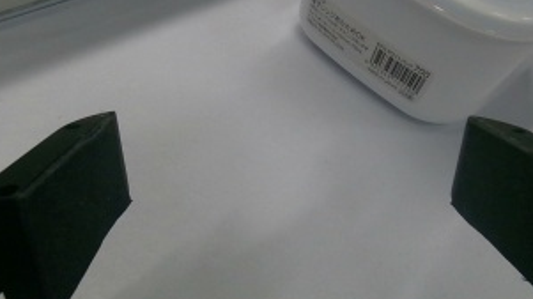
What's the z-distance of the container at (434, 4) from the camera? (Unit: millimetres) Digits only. 137
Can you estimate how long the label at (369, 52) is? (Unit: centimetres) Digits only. 6.6
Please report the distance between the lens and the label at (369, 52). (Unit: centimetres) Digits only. 17.3
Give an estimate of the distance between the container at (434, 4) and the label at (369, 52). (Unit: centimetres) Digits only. 4.0
